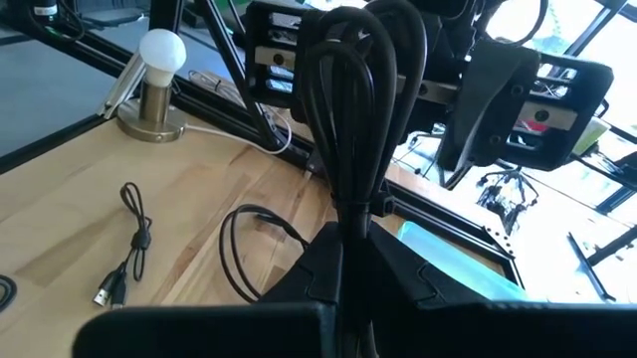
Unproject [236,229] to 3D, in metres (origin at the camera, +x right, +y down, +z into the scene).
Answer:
(-0.118, 0.067, 0.431)

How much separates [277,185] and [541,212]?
134.48 inches

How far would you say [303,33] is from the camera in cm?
15.9

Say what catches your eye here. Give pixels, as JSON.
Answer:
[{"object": "bundled black USB cable", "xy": [360, 109]}]

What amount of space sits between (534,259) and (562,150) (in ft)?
9.041

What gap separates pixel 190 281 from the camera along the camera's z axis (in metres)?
0.352

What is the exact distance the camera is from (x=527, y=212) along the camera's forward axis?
9.796 feet

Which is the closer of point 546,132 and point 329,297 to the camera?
point 329,297

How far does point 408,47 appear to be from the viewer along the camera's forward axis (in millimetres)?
74

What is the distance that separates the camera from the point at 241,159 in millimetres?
545

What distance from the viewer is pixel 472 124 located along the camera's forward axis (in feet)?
0.404

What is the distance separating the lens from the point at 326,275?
68 millimetres

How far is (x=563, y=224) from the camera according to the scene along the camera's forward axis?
3.134 meters

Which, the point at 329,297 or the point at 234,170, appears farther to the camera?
the point at 234,170

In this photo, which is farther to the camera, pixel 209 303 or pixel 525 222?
pixel 525 222

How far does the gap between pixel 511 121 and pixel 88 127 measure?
0.528 meters

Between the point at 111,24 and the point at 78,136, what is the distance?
283.8 centimetres

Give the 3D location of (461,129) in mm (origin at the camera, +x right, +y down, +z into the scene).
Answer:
(52, -19, 122)
